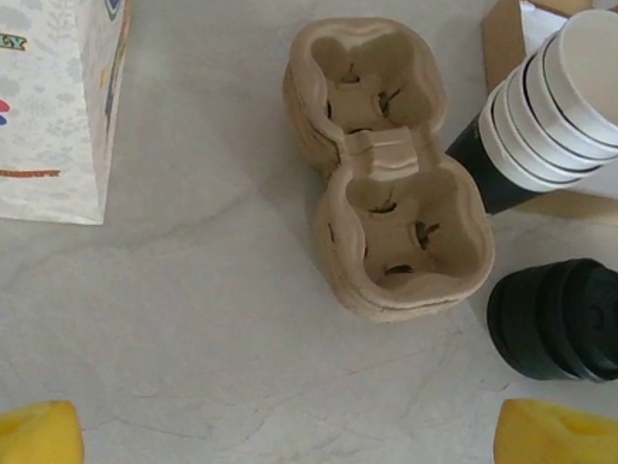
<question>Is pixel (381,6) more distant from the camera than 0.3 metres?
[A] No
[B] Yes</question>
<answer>B</answer>
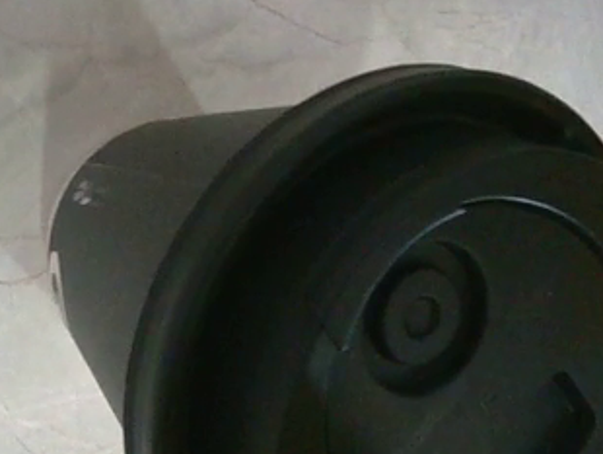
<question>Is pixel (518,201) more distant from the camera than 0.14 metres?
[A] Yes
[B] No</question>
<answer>B</answer>
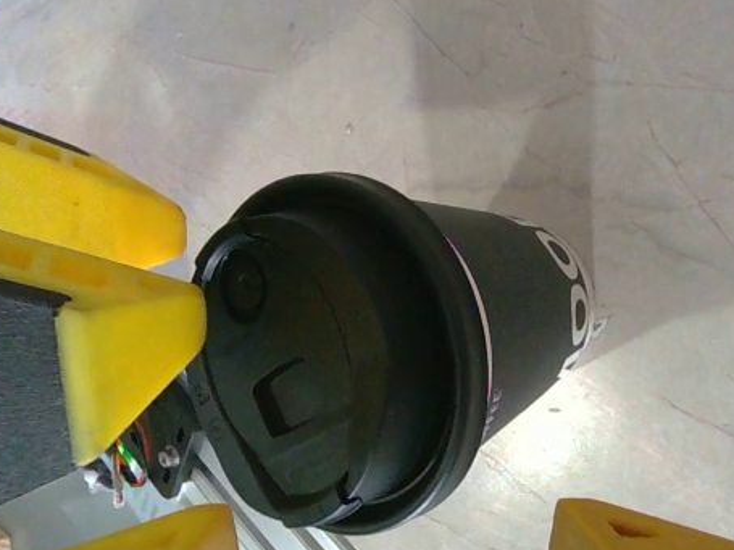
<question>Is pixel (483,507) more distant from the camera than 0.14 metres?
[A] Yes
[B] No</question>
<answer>A</answer>
